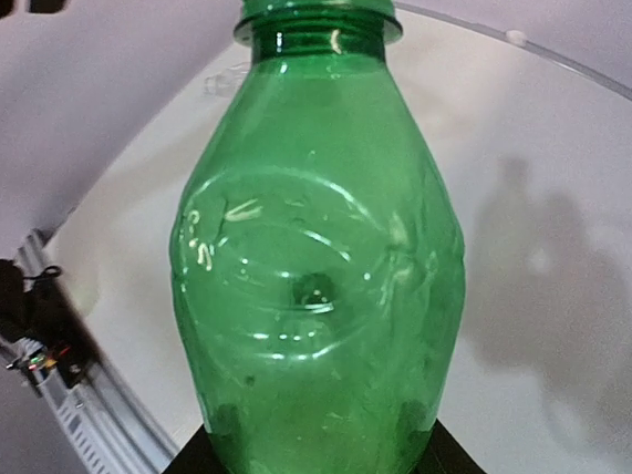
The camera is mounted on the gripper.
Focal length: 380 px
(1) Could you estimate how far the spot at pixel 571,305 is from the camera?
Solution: 314 millimetres
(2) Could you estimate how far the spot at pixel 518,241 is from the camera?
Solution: 356 millimetres
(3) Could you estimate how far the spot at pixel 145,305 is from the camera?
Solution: 428 millimetres
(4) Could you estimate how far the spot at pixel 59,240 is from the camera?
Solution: 521 millimetres
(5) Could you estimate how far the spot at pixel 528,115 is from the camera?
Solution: 414 millimetres
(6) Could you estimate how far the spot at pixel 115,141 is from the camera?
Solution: 597 millimetres
